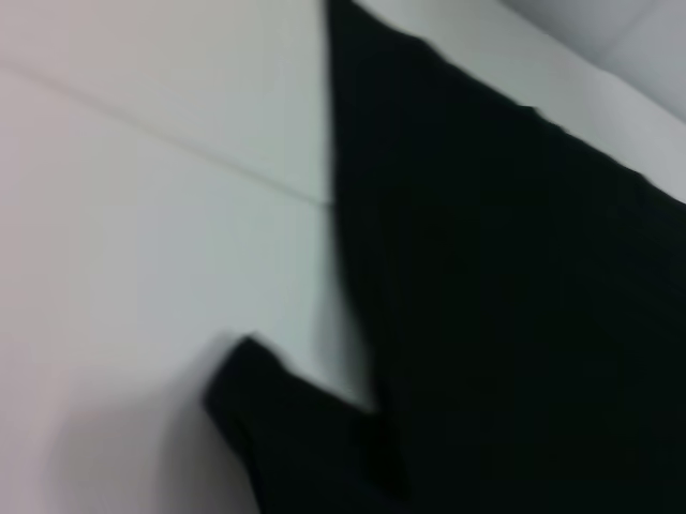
<question>Which one is closer to the lens, the spot at pixel (x=600, y=261) or the shirt seen at (x=515, y=269), in this image?</question>
<answer>shirt seen at (x=515, y=269)</answer>
<question>Which one is closer to the lens, the spot at pixel (x=674, y=369) or the spot at pixel (x=339, y=199), in this image?</question>
<answer>spot at pixel (x=339, y=199)</answer>
<question>Which one is closer to the lens, the spot at pixel (x=48, y=437) or the spot at pixel (x=470, y=35), in this image?</question>
<answer>spot at pixel (x=48, y=437)</answer>
<question>Roughly how far is the spot at pixel (x=48, y=437) from the spot at pixel (x=674, y=369) in the actual scene (m)?</question>
<answer>0.435</answer>
<question>What is the depth value of the spot at pixel (x=472, y=433) (m)?</question>
<answer>0.325</answer>
<question>Under 0.7 meters from the camera, the spot at pixel (x=472, y=419)? True or false?</question>
<answer>True.</answer>
<question>Measure the straight-line distance from the spot at pixel (x=600, y=261) to the shirt seen at (x=515, y=269). Give it in m.</question>
<answer>0.121</answer>
